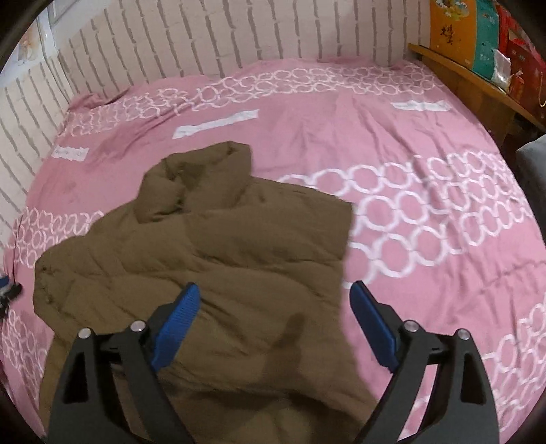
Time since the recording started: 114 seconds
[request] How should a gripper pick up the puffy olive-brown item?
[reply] Pinch a fold of the soft fabric firmly and lift slowly so it doesn't slip or snag.
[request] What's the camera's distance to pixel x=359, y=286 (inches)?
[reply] 4.1in
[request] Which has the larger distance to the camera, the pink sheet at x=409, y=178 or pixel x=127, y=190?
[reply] Pixel x=127, y=190
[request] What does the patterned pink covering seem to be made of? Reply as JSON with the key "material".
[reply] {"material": "fabric"}
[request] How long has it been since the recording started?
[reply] It has been 114 seconds since the recording started.
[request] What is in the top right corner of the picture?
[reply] There are some colorful items, including orange, green and red ones, by a wooden ledge.
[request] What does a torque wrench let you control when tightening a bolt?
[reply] How much turning force is applied
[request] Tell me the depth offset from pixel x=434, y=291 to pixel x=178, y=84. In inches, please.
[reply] 15.7in
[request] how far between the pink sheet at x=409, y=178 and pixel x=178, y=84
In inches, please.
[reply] 31.7in
